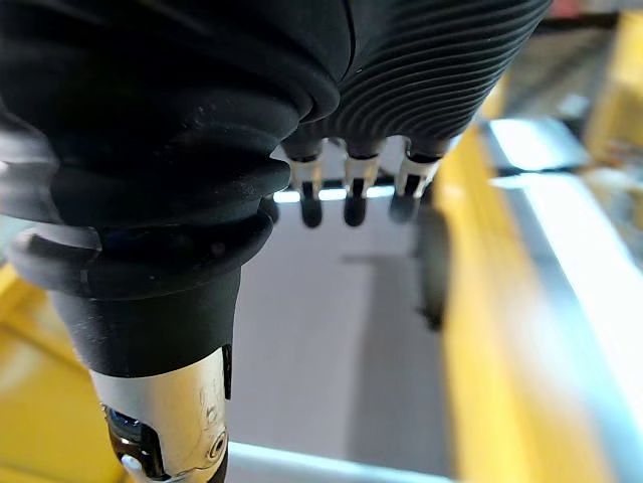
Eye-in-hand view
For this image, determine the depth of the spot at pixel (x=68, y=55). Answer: About 4 centimetres.
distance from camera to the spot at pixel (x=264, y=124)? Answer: About 6 centimetres.
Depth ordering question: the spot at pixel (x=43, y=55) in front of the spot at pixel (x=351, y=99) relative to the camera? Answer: Yes.
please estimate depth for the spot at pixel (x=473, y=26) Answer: About 6 centimetres.
